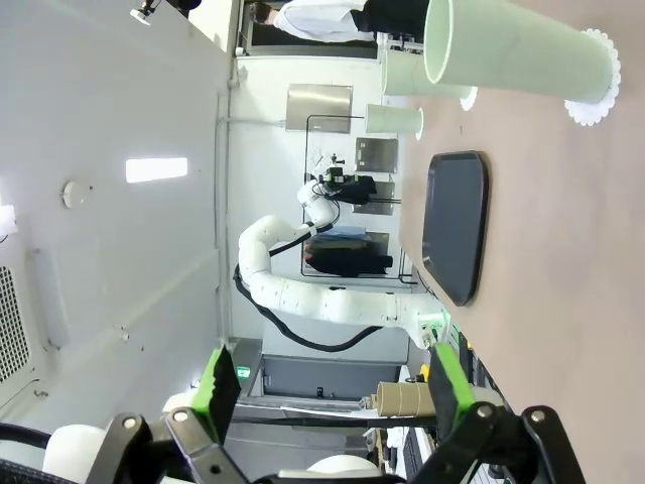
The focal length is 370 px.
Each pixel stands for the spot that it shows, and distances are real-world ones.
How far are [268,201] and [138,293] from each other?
221.1 centimetres

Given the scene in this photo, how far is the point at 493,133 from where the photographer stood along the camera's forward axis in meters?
0.495

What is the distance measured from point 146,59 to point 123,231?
137.9 centimetres

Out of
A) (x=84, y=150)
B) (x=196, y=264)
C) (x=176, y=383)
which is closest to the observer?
(x=84, y=150)

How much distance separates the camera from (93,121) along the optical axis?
6.305ft

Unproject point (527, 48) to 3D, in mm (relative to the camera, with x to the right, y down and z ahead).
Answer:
(148, -150, 214)

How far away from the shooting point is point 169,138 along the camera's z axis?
301.1cm

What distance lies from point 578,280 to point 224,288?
4.684 metres

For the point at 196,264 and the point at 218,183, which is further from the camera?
the point at 218,183

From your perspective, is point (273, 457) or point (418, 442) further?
point (273, 457)

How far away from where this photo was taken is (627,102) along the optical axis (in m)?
0.205

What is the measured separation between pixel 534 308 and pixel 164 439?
39.7cm

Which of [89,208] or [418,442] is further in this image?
[89,208]

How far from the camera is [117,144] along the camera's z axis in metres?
2.245

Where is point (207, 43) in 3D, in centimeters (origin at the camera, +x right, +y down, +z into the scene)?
(-131.9, -225.9, 340.4)

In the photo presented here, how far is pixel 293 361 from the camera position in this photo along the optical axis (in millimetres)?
4738

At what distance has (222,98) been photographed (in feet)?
13.531

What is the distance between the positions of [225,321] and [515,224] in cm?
474.5

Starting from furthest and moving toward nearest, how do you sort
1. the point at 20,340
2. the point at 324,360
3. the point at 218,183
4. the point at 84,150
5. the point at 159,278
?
the point at 324,360 → the point at 218,183 → the point at 159,278 → the point at 84,150 → the point at 20,340

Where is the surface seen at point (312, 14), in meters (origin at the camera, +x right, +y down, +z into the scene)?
(-0.099, -1.557, 2.065)

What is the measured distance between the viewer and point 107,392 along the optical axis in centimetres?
220.1

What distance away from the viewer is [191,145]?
3502 millimetres

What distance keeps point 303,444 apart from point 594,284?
3632mm
